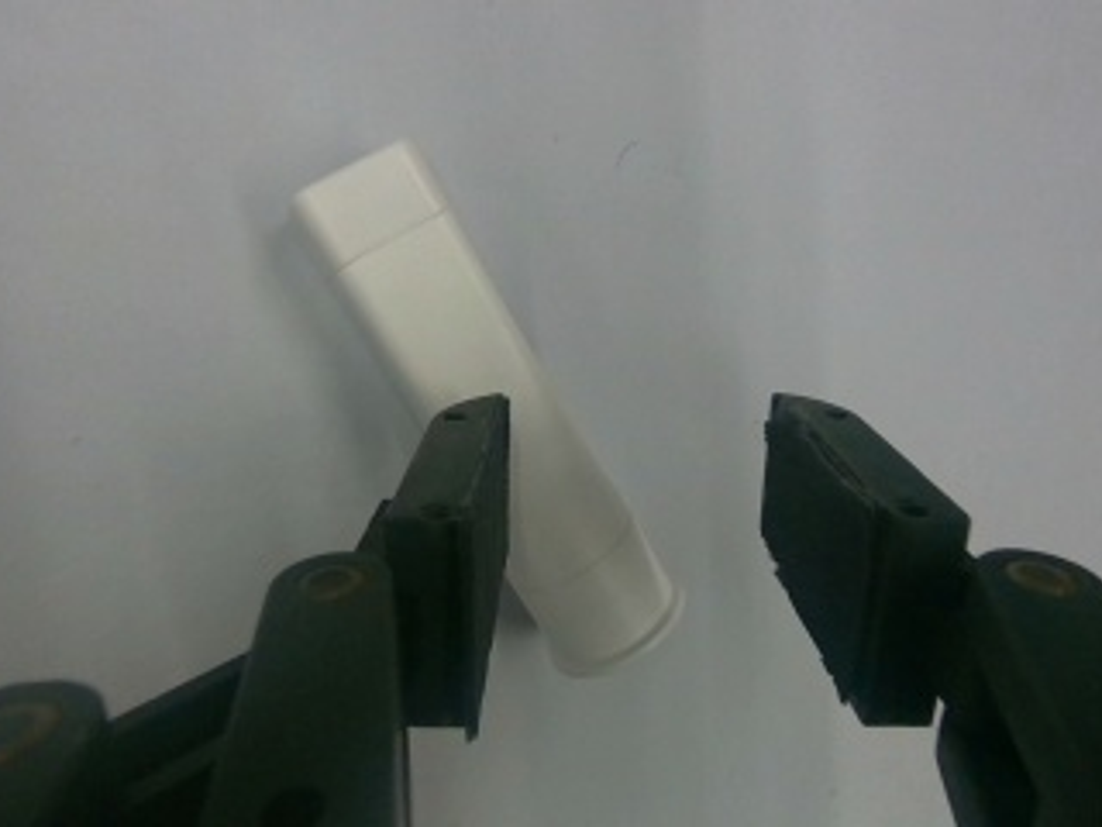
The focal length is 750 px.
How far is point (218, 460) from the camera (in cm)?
12.1
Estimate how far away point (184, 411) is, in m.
0.118
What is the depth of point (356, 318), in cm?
11.6
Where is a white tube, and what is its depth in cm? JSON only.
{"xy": [470, 391], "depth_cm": 10.1}
